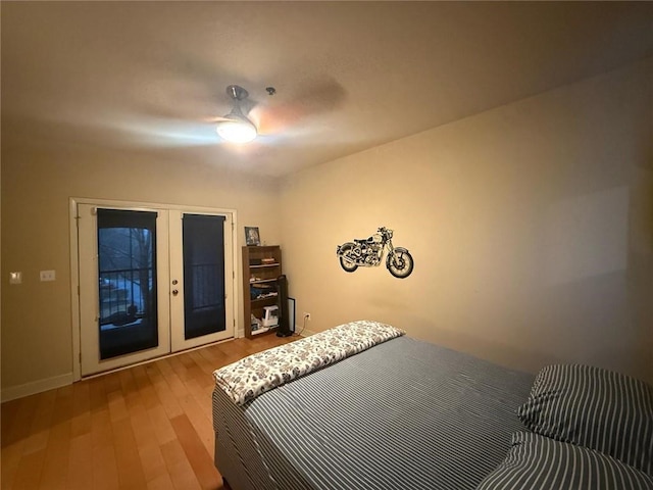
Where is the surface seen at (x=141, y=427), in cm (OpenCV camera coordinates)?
(-153, 151, 207)

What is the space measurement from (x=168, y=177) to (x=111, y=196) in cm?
67

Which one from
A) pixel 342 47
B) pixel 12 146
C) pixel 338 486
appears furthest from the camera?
pixel 12 146

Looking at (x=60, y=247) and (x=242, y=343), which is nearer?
(x=60, y=247)

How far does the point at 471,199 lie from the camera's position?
89.7 inches

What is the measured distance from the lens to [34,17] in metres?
1.19

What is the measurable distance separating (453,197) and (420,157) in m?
0.55

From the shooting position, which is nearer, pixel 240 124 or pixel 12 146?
pixel 240 124

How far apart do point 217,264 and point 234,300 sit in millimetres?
620

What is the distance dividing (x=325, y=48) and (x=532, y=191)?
1.86m

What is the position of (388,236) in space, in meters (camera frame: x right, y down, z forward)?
(0.71, -0.10, 2.88)

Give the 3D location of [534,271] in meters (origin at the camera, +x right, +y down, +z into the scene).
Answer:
(1.65, 0.21, 1.99)

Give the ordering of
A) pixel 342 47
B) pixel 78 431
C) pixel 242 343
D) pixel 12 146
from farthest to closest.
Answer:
pixel 242 343
pixel 12 146
pixel 78 431
pixel 342 47

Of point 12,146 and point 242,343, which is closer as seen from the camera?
point 12,146

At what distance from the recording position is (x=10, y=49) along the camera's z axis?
4.51 ft

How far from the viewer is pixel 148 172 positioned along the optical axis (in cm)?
320

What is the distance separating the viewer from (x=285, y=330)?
4039 millimetres

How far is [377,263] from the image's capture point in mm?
3002

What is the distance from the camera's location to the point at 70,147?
272 centimetres

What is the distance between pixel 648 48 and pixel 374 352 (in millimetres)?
2558

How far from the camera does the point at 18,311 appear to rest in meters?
2.52

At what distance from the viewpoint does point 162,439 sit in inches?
76.4

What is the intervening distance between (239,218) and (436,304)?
3053 millimetres
